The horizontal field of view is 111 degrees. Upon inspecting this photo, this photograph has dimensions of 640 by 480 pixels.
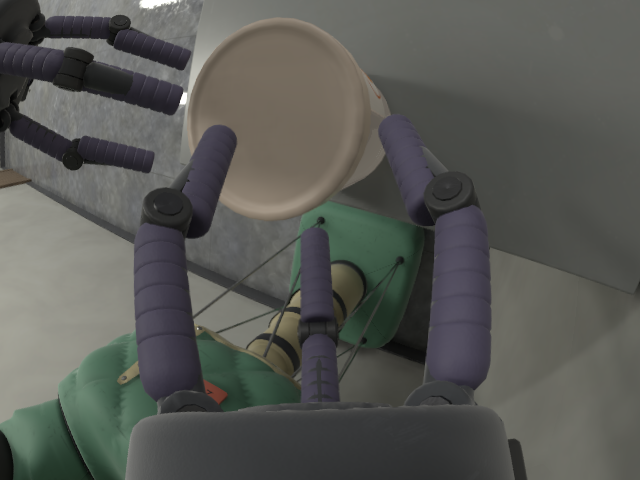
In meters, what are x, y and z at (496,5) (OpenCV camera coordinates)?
(0.129, -0.171, 0.174)

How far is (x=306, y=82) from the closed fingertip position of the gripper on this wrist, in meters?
0.06

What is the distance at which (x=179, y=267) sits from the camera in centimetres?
7.3

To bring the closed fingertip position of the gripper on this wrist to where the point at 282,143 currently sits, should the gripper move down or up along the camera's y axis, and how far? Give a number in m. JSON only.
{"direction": "up", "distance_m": 0.027}

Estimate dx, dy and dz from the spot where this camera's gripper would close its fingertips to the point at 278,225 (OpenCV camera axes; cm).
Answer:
(-17.5, -4.1, 128.9)

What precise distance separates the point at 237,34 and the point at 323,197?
102mm

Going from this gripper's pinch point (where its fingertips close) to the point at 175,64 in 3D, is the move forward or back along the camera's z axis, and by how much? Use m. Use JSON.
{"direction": "forward", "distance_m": 0.034}

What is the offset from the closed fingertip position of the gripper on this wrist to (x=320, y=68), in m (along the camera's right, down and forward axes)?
(0.004, -0.059, 0.012)

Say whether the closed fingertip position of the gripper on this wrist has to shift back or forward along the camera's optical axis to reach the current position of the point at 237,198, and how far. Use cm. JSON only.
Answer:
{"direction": "forward", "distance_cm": 4.9}

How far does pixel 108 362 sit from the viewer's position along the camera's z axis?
376mm

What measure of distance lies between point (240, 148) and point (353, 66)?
0.07 m

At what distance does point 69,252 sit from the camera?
1.50 m

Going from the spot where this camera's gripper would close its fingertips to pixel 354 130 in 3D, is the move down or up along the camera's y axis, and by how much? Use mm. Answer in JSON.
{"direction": "up", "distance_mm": 28}

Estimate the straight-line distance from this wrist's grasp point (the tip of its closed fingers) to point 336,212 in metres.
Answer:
0.97

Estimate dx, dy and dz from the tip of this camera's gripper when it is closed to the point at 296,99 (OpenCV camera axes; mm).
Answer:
(-8, -47, 21)

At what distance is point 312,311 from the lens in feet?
0.42

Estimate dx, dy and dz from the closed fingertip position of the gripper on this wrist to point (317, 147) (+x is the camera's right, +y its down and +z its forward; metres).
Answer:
(0.003, -0.023, 0.023)

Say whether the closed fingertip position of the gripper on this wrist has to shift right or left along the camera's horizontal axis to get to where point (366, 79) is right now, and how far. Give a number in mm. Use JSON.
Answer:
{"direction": "right", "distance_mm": 29}

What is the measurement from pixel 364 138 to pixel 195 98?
103mm

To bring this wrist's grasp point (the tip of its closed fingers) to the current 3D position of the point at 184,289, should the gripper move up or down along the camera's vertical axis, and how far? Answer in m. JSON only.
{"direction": "down", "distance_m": 0.033}
